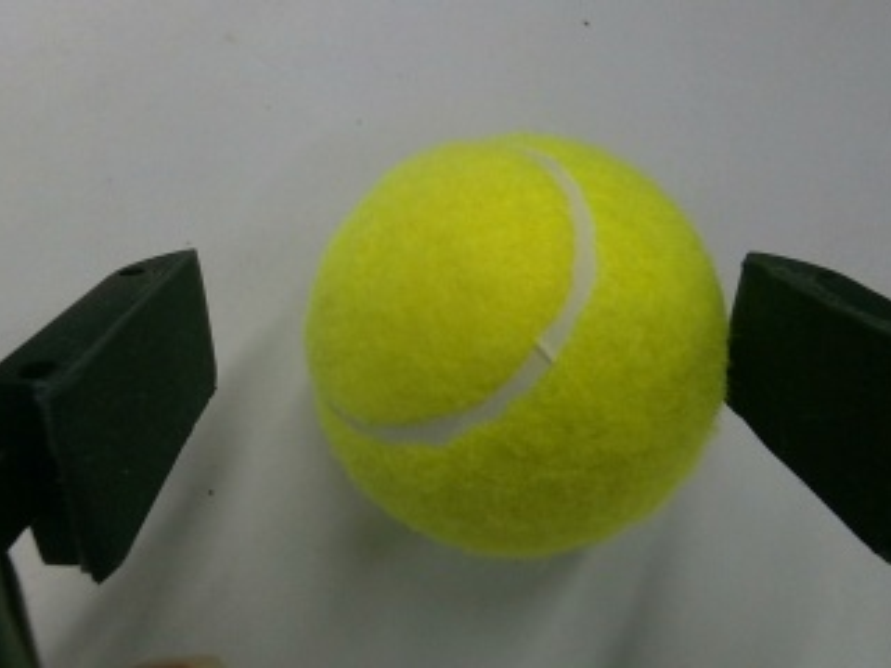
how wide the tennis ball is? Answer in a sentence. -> I'd put it at 5.7 centimetres.
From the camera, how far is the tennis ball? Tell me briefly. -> Maybe 7.0 centimetres.
